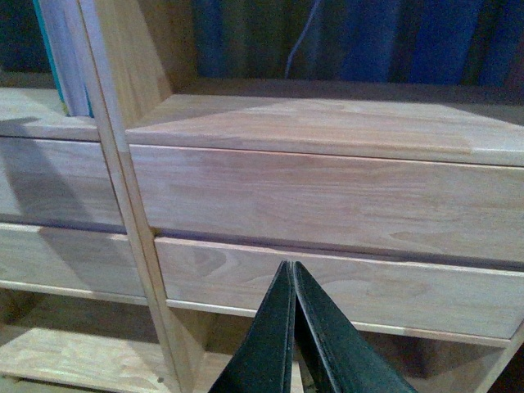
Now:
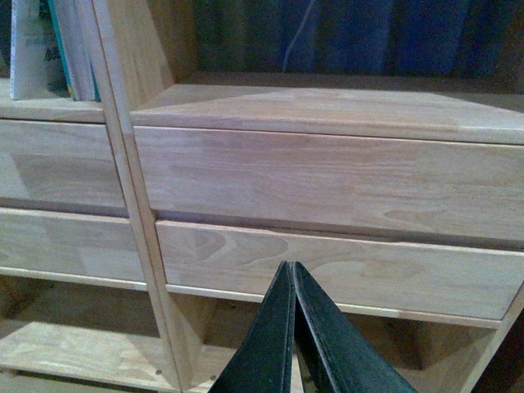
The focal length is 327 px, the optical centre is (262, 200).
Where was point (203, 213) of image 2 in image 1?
[203, 231]
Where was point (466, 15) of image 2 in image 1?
[477, 17]
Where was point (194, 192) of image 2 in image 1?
[193, 211]
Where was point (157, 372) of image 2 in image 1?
[159, 380]
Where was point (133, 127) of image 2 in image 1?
[128, 145]
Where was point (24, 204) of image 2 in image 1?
[20, 219]
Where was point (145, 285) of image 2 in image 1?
[144, 299]
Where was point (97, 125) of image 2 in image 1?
[91, 143]
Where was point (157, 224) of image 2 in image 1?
[156, 241]
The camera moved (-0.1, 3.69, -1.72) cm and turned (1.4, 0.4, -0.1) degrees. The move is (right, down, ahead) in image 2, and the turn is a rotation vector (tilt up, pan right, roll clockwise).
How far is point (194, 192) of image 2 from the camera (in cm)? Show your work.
In image 1: (193, 211)
Lens distortion: small
Corrected for the turn = (193, 211) rotated by (-1.4, -0.4, 0.1) degrees = (191, 219)
Shift in y = 219 − 192 = 27 px
Pixels from centre = 219 − 200 = 19 px
Depth = (focal length × move down − pixels from centre × move ahead) ÷ shift = (327 × 3.69 − 19 × (-1.72)) ÷ 27 = (1206.63 − (-32.68)) ÷ 27 = 1239.31 ÷ 27 = 45.9 cm
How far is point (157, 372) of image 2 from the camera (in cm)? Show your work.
In image 1: (159, 380)
Lens distortion: small
Corrected for the turn = (159, 380) rotated by (-1.4, -0.4, 0.1) degrees = (155, 391)
Shift in y = 391 − 372 = 19 px
Pixels from centre = 391 − 200 = 191 px
Depth = (focal length × move down − pixels from centre × move ahead) ÷ shift = (327 × 3.69 − 191 × (-1.72)) ÷ 19 = (1206.63 − (-328.52)) ÷ 19 = 1535.15 ÷ 19 = 80.8 cm
